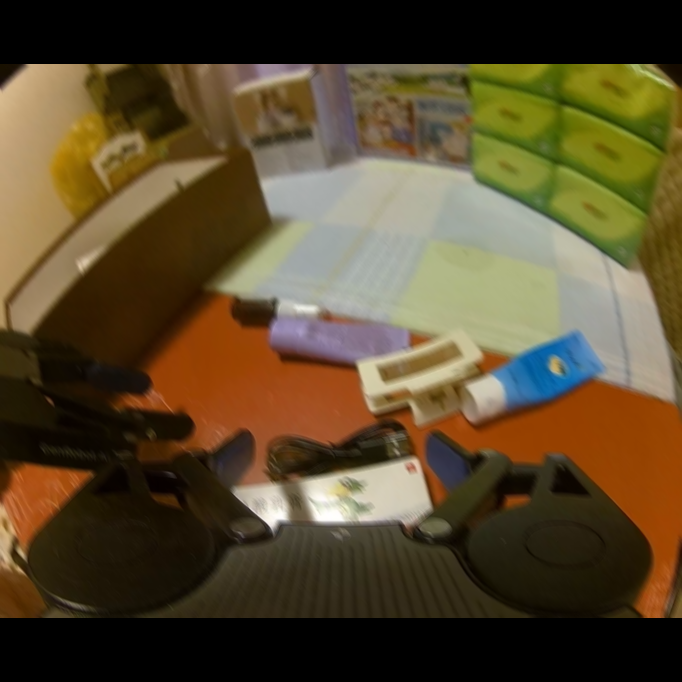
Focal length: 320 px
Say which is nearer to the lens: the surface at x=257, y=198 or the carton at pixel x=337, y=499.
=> carton at pixel x=337, y=499
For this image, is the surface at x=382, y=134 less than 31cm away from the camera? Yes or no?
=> no
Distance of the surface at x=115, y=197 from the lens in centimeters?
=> 36.7
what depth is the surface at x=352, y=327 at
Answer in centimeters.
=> 25.3
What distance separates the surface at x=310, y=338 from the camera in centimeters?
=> 24.4
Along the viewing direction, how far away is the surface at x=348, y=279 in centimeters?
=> 31.0
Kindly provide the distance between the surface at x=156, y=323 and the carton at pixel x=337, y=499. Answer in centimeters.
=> 26.8
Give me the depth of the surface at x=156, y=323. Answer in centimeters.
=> 30.3
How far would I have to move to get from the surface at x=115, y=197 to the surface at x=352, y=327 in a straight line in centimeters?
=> 45.3
